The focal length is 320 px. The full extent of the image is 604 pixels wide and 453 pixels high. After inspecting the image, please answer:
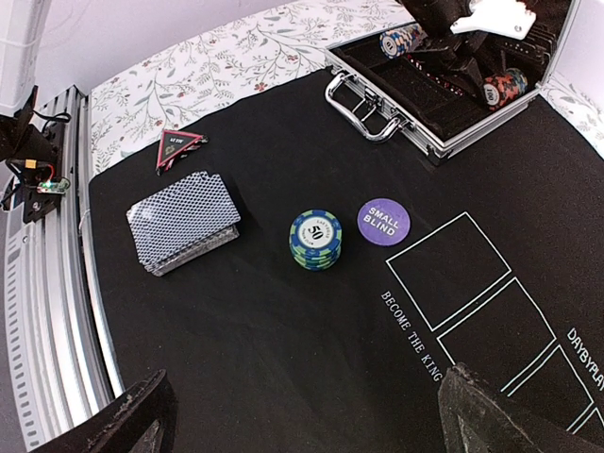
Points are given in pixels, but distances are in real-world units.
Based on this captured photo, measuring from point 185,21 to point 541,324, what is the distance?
0.71 m

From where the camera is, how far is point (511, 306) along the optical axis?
22.9 cm

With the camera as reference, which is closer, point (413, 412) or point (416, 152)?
point (413, 412)

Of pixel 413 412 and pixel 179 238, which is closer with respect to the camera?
pixel 413 412

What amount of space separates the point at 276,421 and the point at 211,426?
0.05 m

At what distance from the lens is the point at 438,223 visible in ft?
0.90

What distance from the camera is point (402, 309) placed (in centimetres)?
24.2

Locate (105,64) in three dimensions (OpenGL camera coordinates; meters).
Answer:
(-0.387, 0.311, -0.491)

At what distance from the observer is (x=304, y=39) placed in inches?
17.31

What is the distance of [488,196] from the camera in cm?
28.1

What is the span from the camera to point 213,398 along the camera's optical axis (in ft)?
0.72

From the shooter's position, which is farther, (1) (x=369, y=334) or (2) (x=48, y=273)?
(2) (x=48, y=273)

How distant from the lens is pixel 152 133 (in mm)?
369

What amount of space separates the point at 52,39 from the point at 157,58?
22.0cm

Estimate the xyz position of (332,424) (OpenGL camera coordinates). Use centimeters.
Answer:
(2.1, -14.7, -20.5)

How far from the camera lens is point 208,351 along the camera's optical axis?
23.9 cm

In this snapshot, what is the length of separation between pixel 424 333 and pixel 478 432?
166 mm
